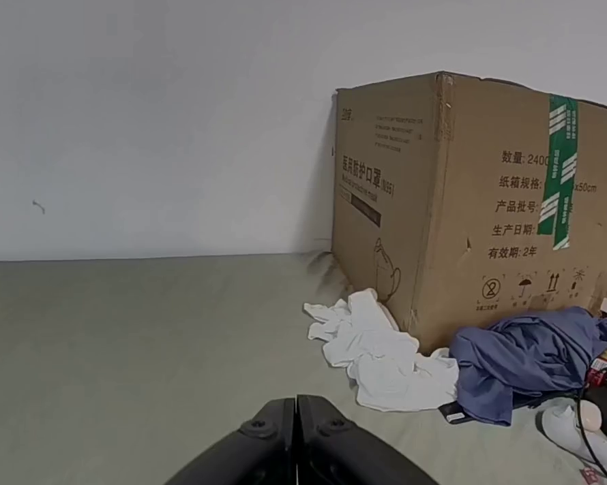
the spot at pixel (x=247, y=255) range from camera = 1.155 metres
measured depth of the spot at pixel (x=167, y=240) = 1.132 metres
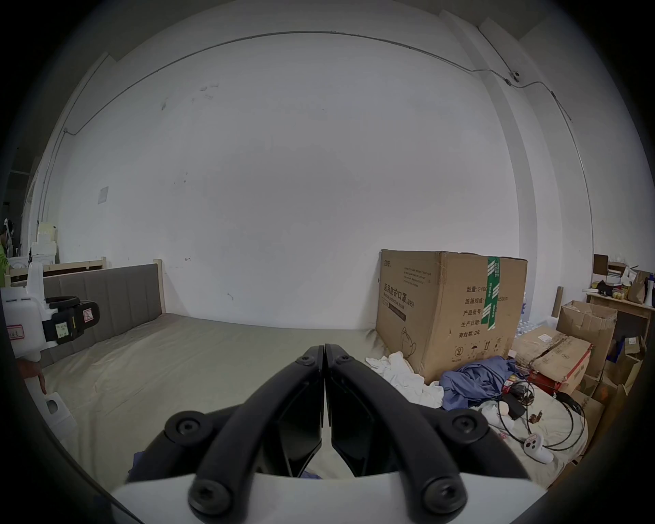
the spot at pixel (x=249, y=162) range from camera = 1.067 metres
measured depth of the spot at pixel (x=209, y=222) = 1.081 metres
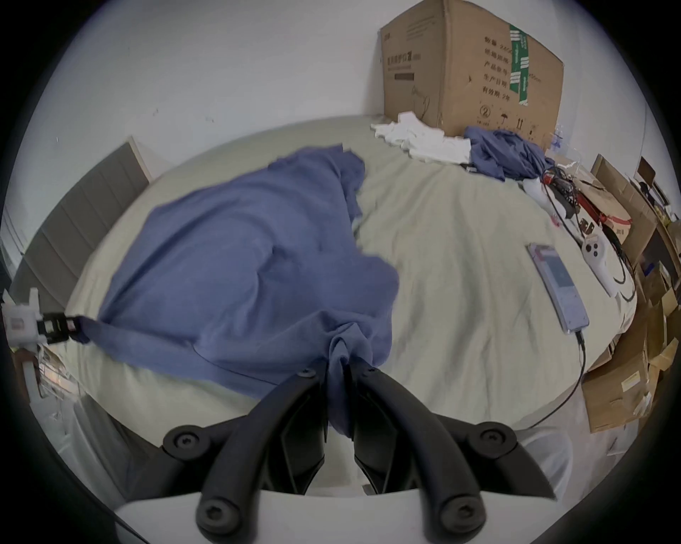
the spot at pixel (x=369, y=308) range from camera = 0.192 metres
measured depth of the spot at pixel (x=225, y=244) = 0.270 metres
